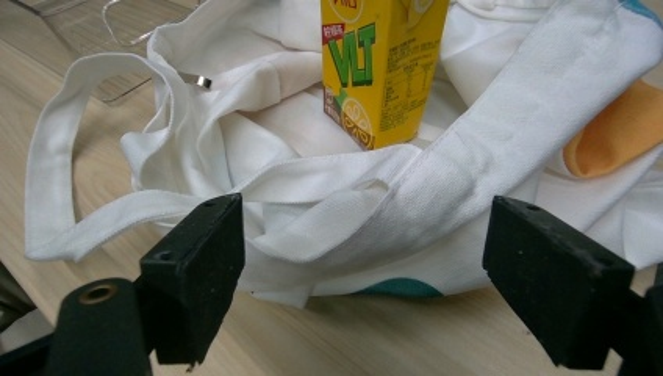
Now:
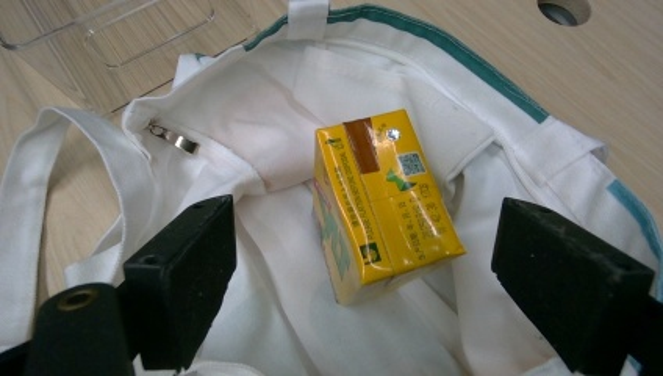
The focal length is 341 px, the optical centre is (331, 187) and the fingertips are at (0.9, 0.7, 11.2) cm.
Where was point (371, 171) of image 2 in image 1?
out of view
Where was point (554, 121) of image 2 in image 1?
out of view
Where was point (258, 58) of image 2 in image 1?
[246, 17]
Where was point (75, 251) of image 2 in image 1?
[109, 194]
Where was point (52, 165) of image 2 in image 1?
[75, 134]
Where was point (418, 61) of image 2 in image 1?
out of view
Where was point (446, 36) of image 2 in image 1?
out of view
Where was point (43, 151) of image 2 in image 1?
[66, 121]
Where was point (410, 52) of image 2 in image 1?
out of view
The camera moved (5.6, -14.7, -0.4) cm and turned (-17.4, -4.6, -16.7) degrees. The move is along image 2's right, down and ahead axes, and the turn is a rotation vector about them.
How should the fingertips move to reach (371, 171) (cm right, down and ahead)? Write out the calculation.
Match in image 1: out of view, so can't triangulate
Estimated depth ~ 13.1 cm
Right of the camera = (x - centre x) * depth / focal length = (371 - 331) * 13.1 / 341 = 1.5 cm
Down from the camera = (y - centre y) * depth / focal length = (171 - 187) * 13.1 / 341 = -0.6 cm
Offset = (right, down, depth) - fingertips = (1.5, -0.6, 13.1) - (0.9, 0.7, 11.2) = (0.6, -1.3, 1.9) cm
Between the fingers? no
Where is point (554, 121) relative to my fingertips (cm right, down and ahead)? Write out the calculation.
Match in image 1: out of view, so can't triangulate
Estimated depth ~ 18.3 cm
Right of the camera = (x - centre x) * depth / focal length = (554 - 331) * 18.3 / 341 = 12.0 cm
Down from the camera = (y - centre y) * depth / focal length = (121 - 187) * 18.3 / 341 = -3.5 cm
Offset = (right, down, depth) - fingertips = (12.0, -3.5, 18.3) - (0.9, 0.7, 11.2) = (11.1, -4.2, 7.1) cm
Between the fingers? no
